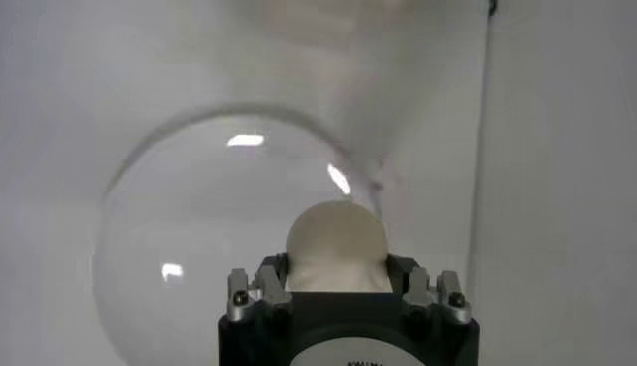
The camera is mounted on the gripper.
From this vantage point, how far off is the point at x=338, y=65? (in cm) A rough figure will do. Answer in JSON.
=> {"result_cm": 42}
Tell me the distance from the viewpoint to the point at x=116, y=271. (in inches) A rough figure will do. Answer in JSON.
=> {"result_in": 13}
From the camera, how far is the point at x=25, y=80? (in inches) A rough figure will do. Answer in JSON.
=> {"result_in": 13}
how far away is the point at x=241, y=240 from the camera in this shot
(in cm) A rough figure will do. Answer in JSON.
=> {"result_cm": 38}
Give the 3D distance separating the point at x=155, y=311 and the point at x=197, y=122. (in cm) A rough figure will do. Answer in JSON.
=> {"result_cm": 21}
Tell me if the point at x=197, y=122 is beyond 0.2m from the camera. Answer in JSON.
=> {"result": true}
